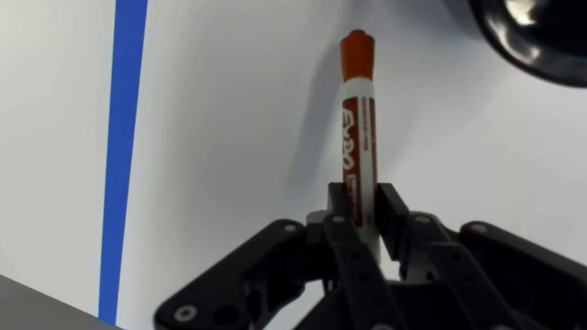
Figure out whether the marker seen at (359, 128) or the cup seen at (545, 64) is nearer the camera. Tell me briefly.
The cup is nearer.
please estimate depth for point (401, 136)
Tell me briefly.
About 9.0 inches from the camera.
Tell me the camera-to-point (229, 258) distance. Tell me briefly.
4.1 inches.
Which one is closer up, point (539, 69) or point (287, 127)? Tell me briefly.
Going with point (539, 69).
